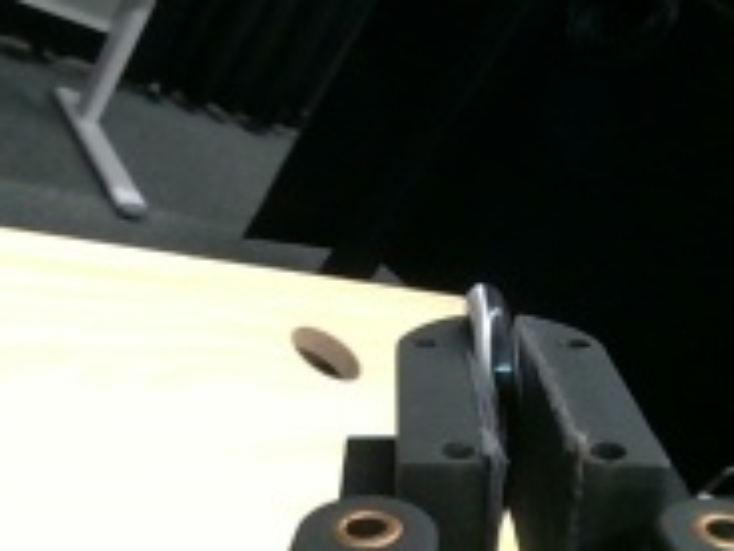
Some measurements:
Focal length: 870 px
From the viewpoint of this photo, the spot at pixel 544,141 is 172.6 centimeters away.
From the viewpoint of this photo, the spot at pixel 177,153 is 238.6 centimeters away.
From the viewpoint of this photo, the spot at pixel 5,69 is 223.4 centimeters away.
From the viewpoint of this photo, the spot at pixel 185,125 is 259.7 centimeters away.
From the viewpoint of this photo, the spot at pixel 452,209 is 187.2 centimeters away.
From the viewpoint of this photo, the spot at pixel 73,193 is 192.4 centimeters away.
